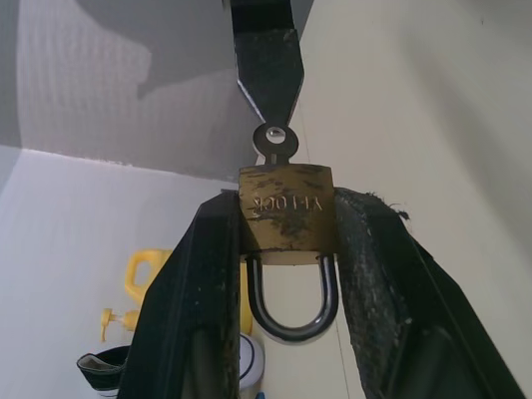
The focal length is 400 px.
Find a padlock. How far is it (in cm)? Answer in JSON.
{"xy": [286, 199], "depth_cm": 9.4}
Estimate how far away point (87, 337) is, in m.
0.652
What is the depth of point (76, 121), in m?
0.803
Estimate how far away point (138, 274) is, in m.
0.727
